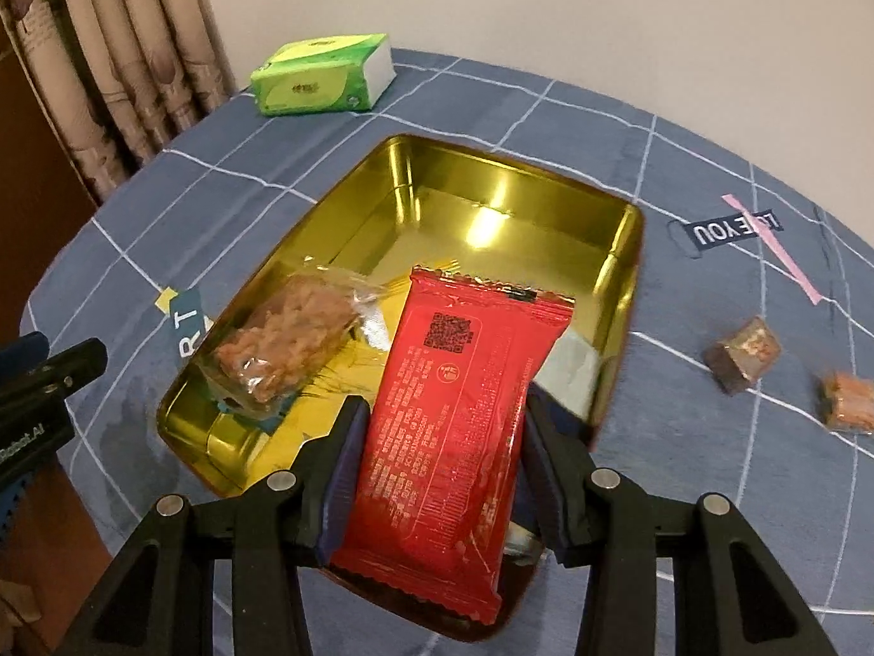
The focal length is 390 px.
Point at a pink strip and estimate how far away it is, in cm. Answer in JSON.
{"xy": [756, 224], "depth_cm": 26.7}
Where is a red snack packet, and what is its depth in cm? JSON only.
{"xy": [436, 488], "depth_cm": 9.8}
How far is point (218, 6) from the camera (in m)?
0.531
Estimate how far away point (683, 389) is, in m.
0.194
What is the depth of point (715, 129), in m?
0.326
